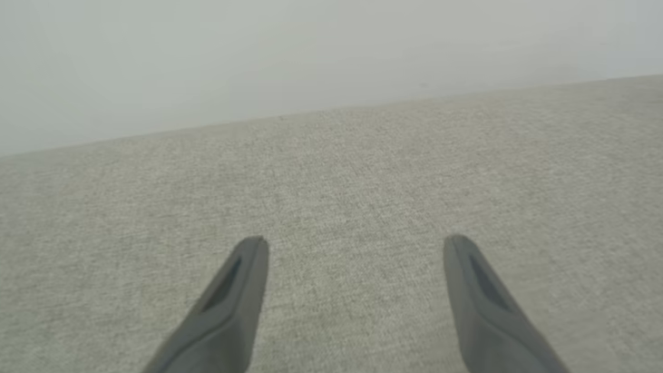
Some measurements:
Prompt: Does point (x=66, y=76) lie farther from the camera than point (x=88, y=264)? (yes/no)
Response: yes

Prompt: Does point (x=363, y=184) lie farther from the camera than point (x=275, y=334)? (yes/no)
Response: yes

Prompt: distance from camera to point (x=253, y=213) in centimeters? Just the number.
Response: 20.4

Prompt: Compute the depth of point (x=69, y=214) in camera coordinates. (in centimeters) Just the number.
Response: 21.7

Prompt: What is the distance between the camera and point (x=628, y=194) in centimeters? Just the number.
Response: 19.7

